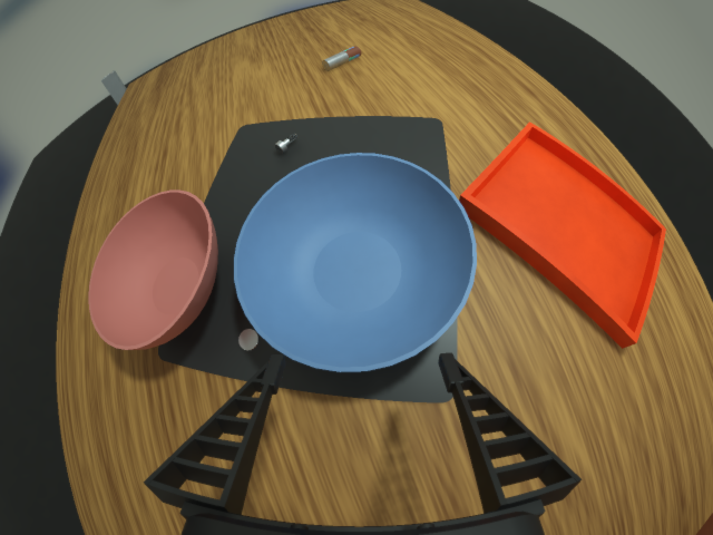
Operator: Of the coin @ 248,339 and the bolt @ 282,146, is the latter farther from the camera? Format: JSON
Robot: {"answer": true}
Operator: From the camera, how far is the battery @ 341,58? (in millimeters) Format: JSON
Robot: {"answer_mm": 407}
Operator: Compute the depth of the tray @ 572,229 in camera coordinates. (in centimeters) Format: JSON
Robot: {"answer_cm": 25.5}
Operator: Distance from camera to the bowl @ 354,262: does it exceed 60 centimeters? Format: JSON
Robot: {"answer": false}
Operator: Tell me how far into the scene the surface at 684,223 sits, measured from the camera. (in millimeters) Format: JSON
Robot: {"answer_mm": 1185}
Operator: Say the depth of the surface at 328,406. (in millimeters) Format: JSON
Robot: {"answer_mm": 216}
